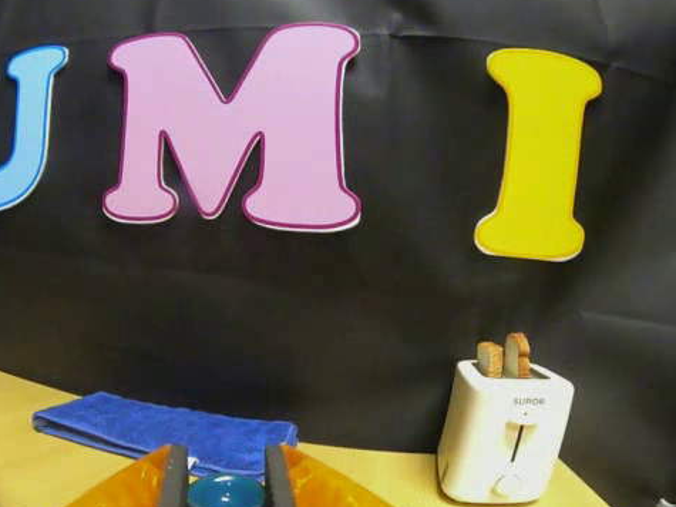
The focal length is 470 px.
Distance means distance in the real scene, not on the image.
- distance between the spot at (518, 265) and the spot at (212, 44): 55.0 centimeters
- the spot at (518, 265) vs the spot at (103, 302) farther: the spot at (103, 302)
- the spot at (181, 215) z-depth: 62.8 centimeters
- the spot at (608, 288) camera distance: 53.5 centimeters
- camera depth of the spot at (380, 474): 53.7 centimeters
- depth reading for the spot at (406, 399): 62.2 centimeters
